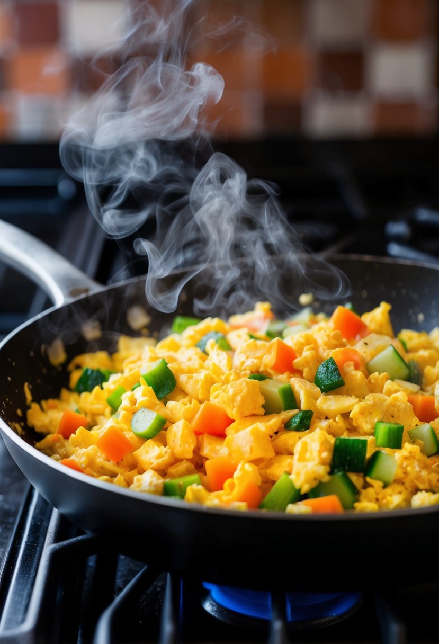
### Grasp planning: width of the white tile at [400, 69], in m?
0.082 m

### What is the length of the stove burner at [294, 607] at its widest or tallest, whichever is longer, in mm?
68 mm

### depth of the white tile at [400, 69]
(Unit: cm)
129.6 cm

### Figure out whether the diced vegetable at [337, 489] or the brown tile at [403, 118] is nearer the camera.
the diced vegetable

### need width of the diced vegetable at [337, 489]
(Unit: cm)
2.1 cm

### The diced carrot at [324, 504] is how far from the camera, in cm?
45.7 cm

